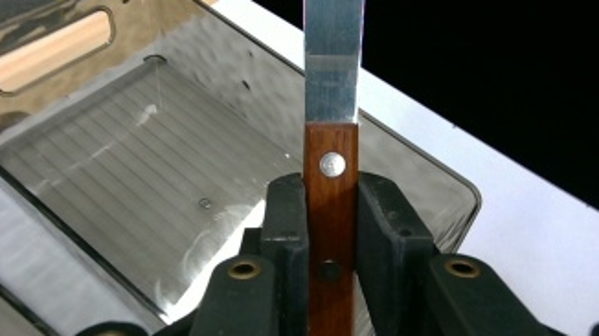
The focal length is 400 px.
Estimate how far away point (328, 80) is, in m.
0.088
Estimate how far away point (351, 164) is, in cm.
9.3
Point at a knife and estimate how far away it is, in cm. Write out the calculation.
Location: (330, 206)
Edges: (303, 177), (357, 177)
Size in the image = 357 - 303 = 54 px
Actual size ≈ 1.3 cm
Depth = focal length · actual size / size in the image = 400 · 1.3 / 54 = 9.6 cm
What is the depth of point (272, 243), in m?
0.074
